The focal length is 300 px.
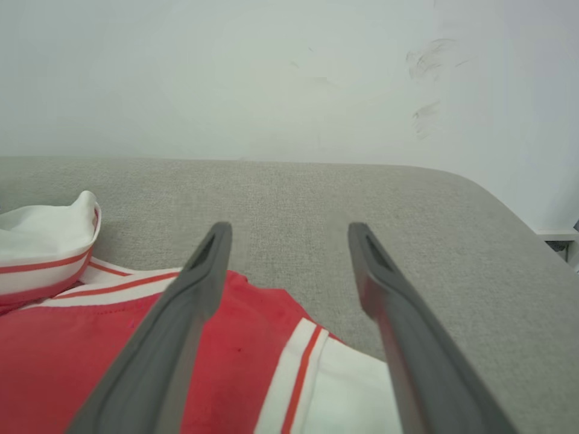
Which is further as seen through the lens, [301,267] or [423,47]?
[423,47]

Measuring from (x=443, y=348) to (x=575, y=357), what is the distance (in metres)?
0.209

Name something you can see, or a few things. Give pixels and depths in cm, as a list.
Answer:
- white wall (204, 79): 50.3 cm

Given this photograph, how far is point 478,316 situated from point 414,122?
1.484ft

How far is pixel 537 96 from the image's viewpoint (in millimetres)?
549

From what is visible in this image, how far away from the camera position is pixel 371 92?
53.1 centimetres

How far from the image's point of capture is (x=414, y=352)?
0.066 metres

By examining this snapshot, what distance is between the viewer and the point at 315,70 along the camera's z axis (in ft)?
1.656

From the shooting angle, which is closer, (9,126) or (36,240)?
(36,240)

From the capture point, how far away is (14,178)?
31.7cm

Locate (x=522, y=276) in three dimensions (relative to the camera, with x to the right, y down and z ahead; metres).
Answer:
(0.197, 0.051, 0.246)

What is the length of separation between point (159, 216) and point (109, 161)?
178mm

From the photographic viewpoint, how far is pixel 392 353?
0.071 m

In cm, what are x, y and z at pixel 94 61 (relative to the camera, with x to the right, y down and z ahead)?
(-32.5, -26.0, 47.5)

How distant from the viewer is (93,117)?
0.527m

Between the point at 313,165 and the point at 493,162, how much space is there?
466mm

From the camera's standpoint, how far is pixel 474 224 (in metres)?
0.302

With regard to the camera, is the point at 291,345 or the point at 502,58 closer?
the point at 291,345
